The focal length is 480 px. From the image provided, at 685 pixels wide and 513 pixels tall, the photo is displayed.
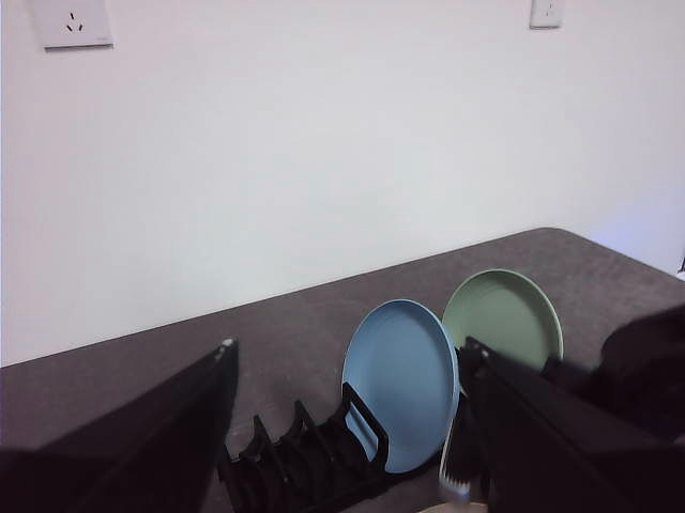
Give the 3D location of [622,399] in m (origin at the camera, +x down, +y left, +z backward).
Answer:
(0.078, -0.148, -0.266)

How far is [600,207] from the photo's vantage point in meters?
1.24

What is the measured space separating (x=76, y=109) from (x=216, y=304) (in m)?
0.40

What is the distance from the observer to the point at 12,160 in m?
0.68

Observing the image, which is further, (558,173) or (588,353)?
(558,173)

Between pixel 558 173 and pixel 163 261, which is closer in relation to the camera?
pixel 163 261

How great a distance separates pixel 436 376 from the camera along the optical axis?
0.56 m

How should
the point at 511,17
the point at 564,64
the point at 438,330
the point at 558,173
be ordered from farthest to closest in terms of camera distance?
the point at 558,173 → the point at 564,64 → the point at 511,17 → the point at 438,330

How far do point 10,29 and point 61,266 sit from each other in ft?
1.12

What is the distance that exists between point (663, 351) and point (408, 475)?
40.1 cm

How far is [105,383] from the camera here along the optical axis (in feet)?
2.45

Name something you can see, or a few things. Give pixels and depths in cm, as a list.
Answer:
- blue plate (401, 383): 61.0 cm
- rack (311, 465): 57.3 cm
- green plate (503, 319): 68.0 cm

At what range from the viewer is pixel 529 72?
3.192 feet

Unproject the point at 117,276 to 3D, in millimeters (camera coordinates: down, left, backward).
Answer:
(32, 387, -809)

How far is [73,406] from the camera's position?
2.302ft

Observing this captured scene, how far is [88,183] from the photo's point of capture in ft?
2.39

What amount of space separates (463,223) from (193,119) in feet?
2.00

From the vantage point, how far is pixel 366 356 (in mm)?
662
